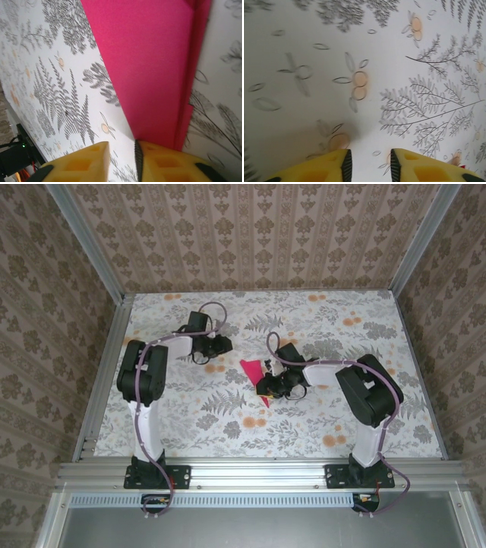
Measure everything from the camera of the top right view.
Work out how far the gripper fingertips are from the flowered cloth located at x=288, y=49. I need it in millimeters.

about 66 millimeters

